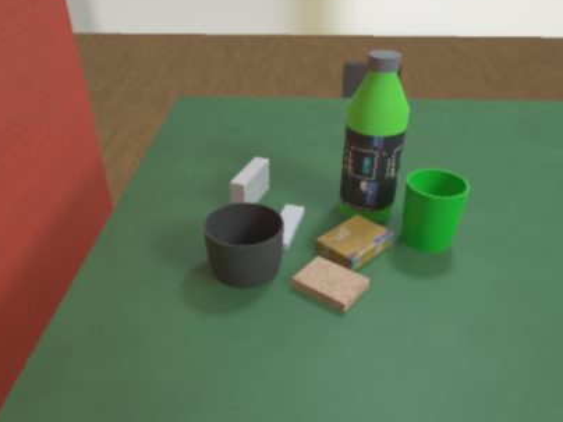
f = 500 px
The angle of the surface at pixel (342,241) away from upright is 90 deg.
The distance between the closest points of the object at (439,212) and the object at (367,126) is 2.1 cm.
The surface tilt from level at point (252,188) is 89 deg.
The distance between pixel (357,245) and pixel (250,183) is 14.2 cm.
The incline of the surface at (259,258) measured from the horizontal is 88 deg.
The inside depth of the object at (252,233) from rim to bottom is 4.8 cm.
